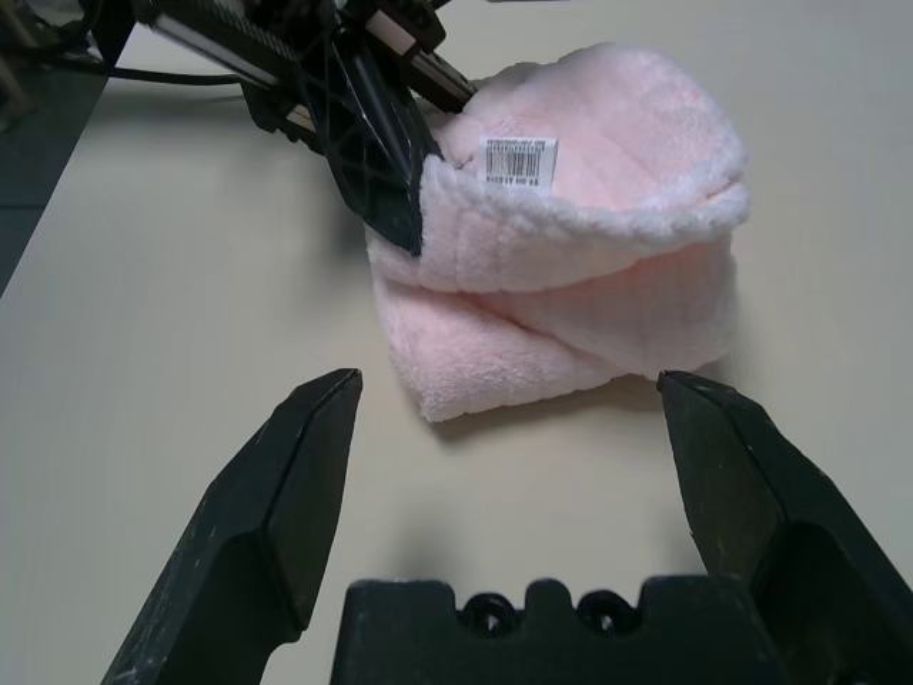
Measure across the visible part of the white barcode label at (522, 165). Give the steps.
Real size ≈ 2.1 cm
Opposite edges: (484, 165), (555, 165)
Apparent size = 555 − 484 = 71 px
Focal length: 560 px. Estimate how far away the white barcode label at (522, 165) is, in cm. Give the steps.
Distance = focal length × real size ÷ apparent size = 560 × 2.1 ÷ 71 = 16.6 cm
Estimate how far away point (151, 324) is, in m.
0.198
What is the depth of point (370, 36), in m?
0.169
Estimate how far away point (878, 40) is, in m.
0.374
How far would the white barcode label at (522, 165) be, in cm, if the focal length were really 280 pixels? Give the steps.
Distance = focal length × real size ÷ apparent size = 280 × 2.1 ÷ 71 = 8.3 cm
